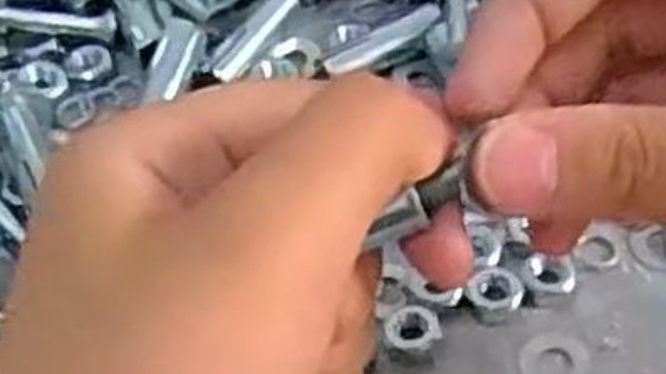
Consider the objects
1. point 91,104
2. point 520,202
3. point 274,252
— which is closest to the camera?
point 274,252

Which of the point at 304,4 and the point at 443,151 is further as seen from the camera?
the point at 304,4

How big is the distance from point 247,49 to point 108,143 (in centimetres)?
15.3

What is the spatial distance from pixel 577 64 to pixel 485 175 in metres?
0.04

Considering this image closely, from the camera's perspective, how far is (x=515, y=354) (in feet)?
0.91

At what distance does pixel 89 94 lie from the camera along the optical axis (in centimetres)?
34.5

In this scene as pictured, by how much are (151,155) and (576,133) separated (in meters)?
0.07

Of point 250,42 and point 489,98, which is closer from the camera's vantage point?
point 489,98

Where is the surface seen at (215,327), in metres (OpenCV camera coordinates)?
(-0.016, 0.020, 0.169)

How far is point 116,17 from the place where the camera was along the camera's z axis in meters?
0.36

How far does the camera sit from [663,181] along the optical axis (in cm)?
18.7

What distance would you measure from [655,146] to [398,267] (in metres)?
0.12

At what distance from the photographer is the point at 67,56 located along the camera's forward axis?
0.35 meters

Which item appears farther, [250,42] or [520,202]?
[250,42]

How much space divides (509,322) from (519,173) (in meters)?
0.10

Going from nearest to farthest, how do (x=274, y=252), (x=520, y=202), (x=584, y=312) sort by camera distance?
(x=274, y=252) → (x=520, y=202) → (x=584, y=312)

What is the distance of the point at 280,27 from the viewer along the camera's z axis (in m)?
0.36

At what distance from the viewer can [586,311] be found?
0.28 meters

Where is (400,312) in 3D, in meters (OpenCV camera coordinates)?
(0.016, 0.030, 0.286)

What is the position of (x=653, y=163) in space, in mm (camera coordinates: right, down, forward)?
(50, -4, 188)

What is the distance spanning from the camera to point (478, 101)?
0.20 meters

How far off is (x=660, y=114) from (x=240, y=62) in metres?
0.17

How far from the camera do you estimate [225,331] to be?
169mm
